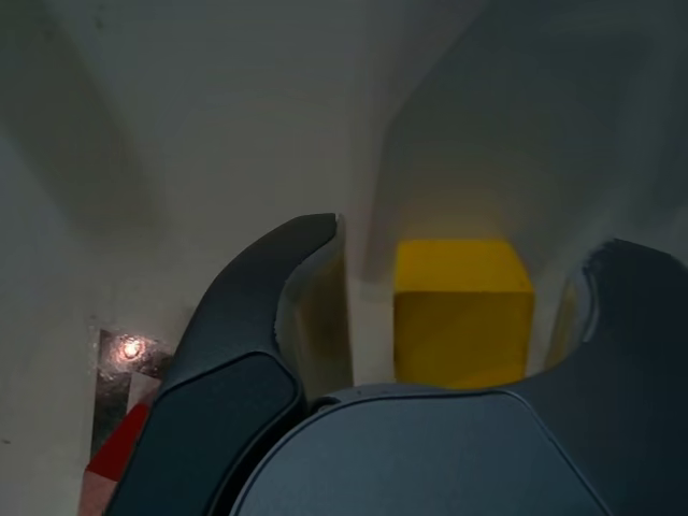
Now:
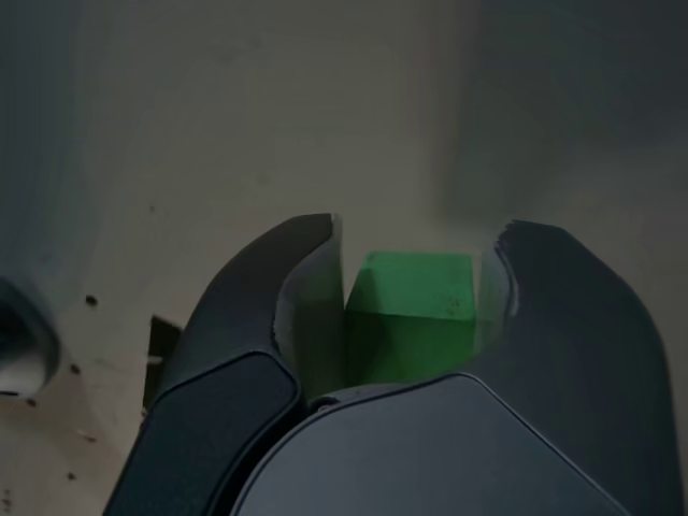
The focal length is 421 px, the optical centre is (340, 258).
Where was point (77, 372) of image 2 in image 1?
out of view
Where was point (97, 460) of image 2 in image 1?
out of view
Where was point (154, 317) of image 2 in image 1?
out of view
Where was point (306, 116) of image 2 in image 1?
out of view
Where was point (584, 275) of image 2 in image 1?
on the gripper
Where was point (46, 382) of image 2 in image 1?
out of view
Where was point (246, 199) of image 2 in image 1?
out of view
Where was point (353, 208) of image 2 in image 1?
out of view
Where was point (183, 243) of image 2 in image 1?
out of view
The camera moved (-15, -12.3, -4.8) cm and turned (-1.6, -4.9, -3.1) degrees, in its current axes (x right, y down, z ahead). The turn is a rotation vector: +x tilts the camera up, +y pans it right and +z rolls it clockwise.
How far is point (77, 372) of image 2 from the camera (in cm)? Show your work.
Match in image 1: out of view, so can't triangulate
Estimated depth: about 28.8 cm
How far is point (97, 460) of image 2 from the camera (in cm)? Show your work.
Match in image 1: out of view, so can't triangulate
Estimated depth: about 33.2 cm
